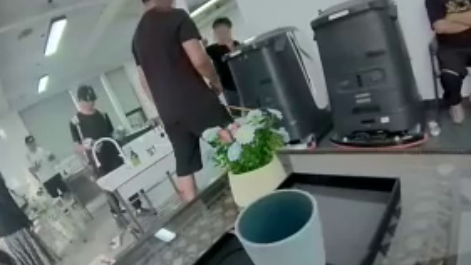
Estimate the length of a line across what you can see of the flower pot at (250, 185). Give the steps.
True size ~ 12.0 cm
Edge pixels: (231, 193), (282, 168)
Size in the image = sqrt((282 - 231)**2 + (193 - 168)**2) = 57 px
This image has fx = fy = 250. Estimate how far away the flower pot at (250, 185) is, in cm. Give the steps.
Distance = focal length * true size / size in the image = 250 * 12.0 / 57 = 52.6 cm
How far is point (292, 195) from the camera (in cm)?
25.1
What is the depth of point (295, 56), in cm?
204.0
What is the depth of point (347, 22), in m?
1.414
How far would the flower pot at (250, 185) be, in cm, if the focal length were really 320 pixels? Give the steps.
Distance = focal length * true size / size in the image = 320 * 12.0 / 57 = 67.4 cm
